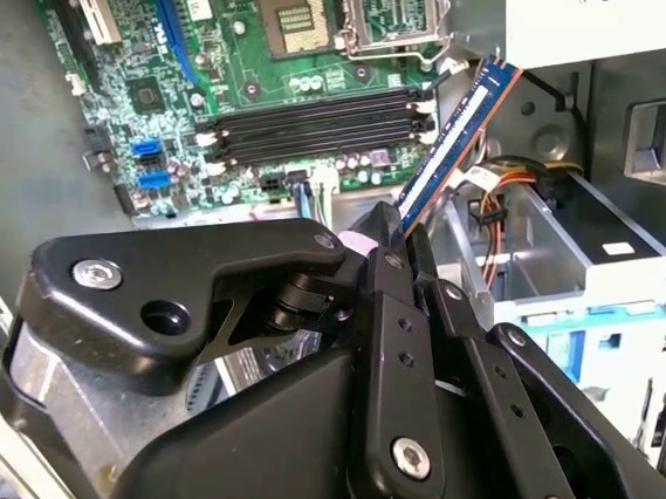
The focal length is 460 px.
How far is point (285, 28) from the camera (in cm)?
29.3
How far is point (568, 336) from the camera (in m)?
0.232
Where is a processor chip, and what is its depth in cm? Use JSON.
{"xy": [293, 6], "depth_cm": 28.7}
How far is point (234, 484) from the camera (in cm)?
5.6
